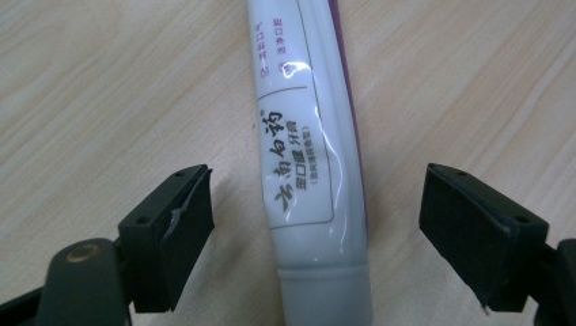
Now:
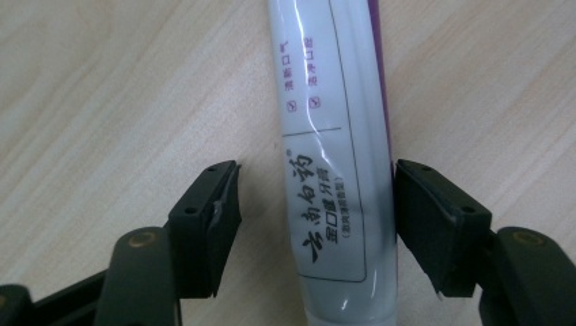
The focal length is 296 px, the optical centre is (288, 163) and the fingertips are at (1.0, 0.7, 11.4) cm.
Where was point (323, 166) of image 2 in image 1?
[291, 118]
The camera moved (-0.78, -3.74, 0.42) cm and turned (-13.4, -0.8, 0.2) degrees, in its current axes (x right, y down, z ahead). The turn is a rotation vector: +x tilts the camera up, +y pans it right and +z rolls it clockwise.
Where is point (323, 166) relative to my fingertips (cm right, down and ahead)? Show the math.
In image 1: (291, 118)
Lens distortion: small
Corrected for the turn = (291, 118) rotated by (13.4, 0.8, -0.2) degrees = (295, 43)
Parallax in y = 43 - 166 = -123 px
Pixels from centre = 43 - 163 = -120 px
Depth = (focal length · move down - pixels from centre · move ahead) / parallax = (296 · (-3.74) - (-120) · 0.42) / (-123) = (-1107.04 - (-50.4)) / (-123) = -1056.64 / (-123) = 8.6 cm
Right of the camera = (x - centre x) · depth / focal length = (323 - 288) · 8.6 / 296 = 1.0 cm
Down from the camera = (y - centre y) · depth / focal length = (166 - 163) · 8.6 / 296 = 0.1 cm
Offset = (right, down, depth) - fingertips = (1.0, 0.1, 8.6) - (1.0, 0.7, 11.4) = (0.0, -0.6, -2.8) cm
Is that point where the fingertips would close? maybe
